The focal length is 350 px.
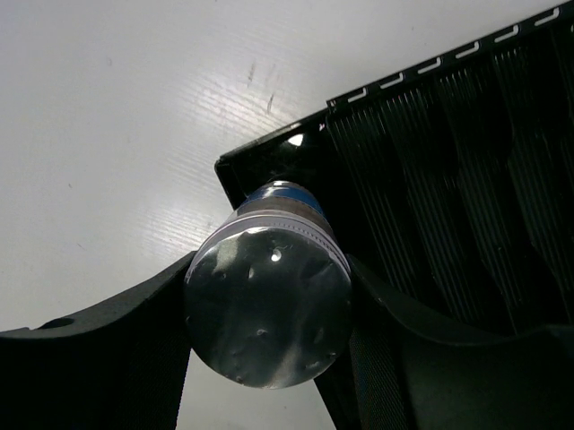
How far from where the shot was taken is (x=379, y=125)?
284mm

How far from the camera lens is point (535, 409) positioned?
0.04 metres

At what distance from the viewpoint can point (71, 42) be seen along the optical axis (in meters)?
0.30

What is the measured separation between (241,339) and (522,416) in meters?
0.08

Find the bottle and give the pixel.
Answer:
[267,327]

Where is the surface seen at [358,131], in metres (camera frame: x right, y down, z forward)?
(0.059, -0.070, 0.283)

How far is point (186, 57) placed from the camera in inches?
11.54

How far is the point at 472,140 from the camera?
283 mm

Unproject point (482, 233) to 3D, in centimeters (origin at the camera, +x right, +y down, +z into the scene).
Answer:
(16.8, 1.4, 29.6)

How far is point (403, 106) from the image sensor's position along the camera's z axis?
279 millimetres

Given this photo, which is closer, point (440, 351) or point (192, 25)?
point (440, 351)

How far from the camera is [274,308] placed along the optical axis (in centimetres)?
10.9

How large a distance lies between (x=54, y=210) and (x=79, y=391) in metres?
0.32

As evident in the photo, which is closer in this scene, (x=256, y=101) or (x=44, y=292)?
(x=256, y=101)

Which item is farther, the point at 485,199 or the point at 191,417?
the point at 191,417

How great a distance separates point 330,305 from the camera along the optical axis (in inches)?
4.31

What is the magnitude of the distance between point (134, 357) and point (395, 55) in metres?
0.29

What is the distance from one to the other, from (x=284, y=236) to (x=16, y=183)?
0.33 meters
